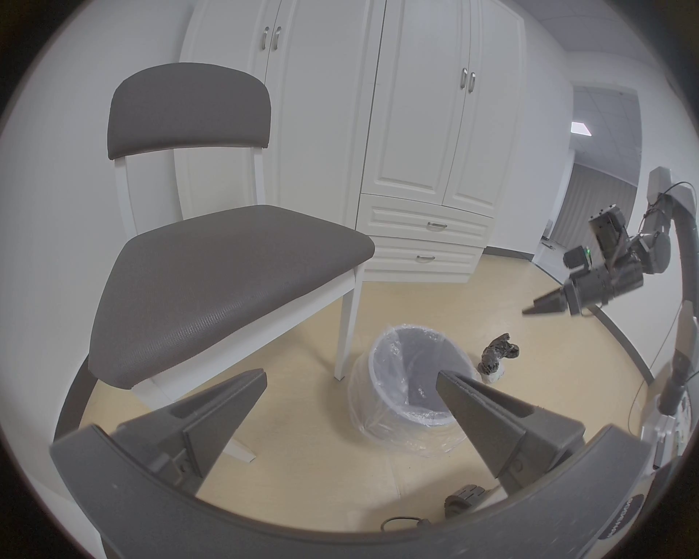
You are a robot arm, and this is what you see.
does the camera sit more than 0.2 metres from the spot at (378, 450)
Yes
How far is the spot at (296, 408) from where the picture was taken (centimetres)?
44.1
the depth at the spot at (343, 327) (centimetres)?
41.5
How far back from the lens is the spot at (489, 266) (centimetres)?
143.0
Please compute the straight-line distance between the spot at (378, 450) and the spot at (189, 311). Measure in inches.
20.0
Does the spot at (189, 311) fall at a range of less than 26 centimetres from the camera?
Yes
